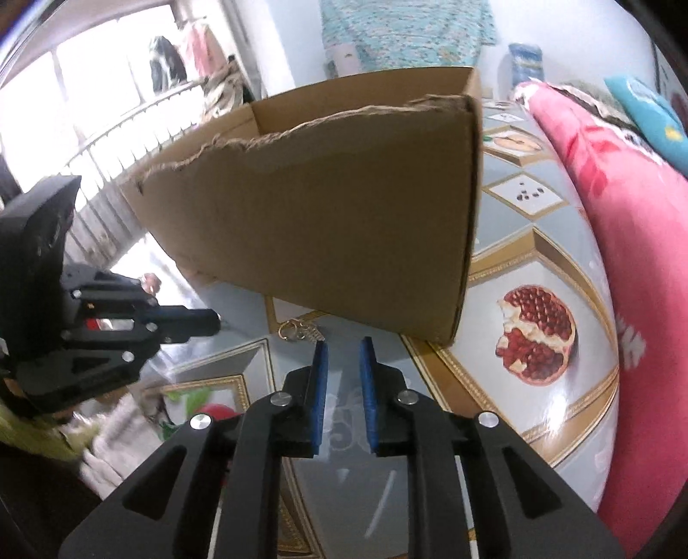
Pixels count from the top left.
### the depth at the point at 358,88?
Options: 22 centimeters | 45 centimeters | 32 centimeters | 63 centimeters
22 centimeters

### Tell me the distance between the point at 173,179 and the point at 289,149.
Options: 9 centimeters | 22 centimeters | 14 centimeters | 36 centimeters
9 centimeters

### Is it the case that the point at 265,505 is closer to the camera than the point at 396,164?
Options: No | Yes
Yes

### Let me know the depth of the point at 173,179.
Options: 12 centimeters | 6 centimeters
12 centimeters

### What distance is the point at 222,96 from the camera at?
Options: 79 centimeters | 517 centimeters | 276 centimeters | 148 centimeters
148 centimeters

